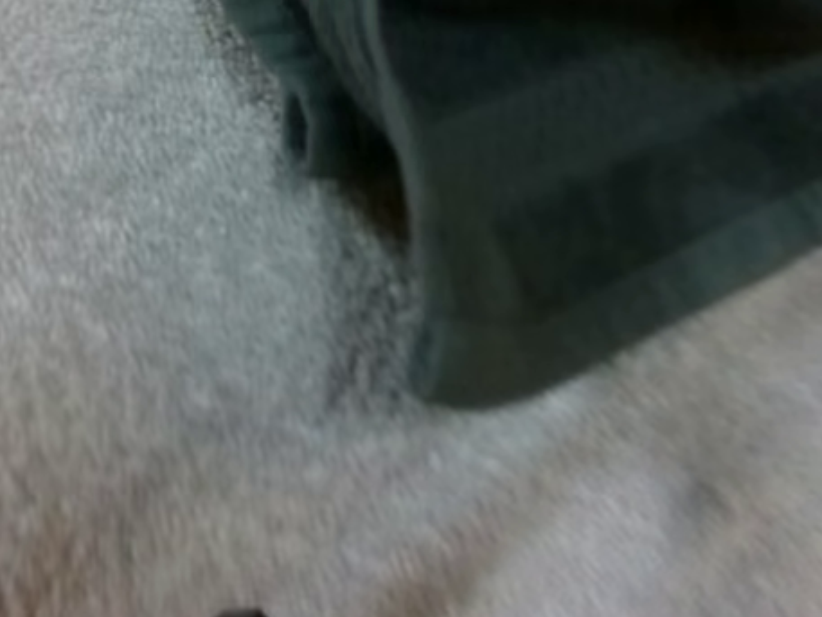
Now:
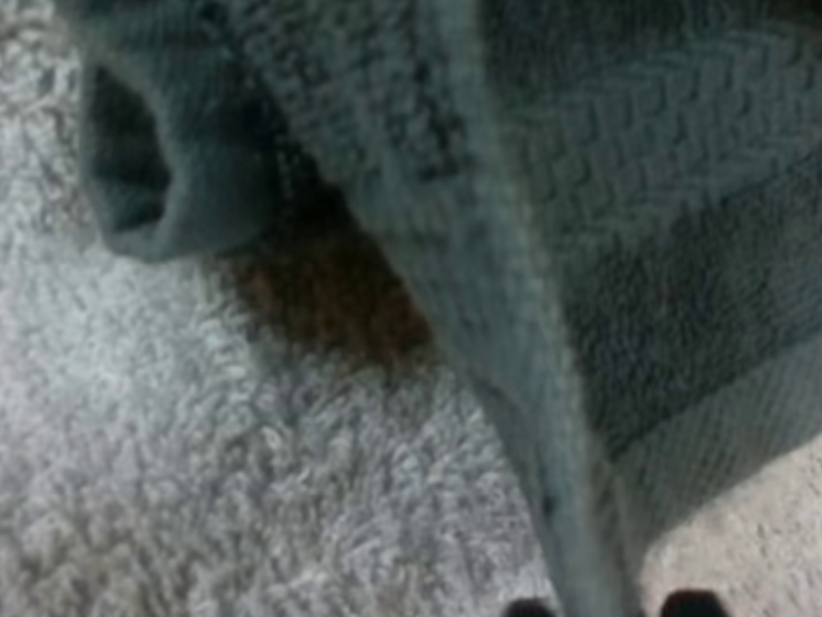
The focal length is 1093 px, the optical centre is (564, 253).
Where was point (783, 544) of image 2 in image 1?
[717, 358]
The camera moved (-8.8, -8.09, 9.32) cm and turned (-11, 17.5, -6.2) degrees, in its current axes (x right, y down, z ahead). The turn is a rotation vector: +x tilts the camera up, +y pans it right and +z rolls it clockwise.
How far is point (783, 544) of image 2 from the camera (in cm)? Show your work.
Same point in image 1: (717, 358)
Lens distortion: small
With the camera's turn undone = (717, 358) rotated by (11, -17.5, 6.2) degrees = (379, 144)
Disparity in x = 379 - 783 = -404 px
Pixels from centre = 379 - 564 = -185 px
Depth = (focal length * move right - pixels from centre * move ahead) / disparity = (1093 * (-8.8) - (-185) * 9.32) / (-404) = (-9618.4 - (-1724.2)) / (-404) = -7894.2 / (-404) = 19.5 cm
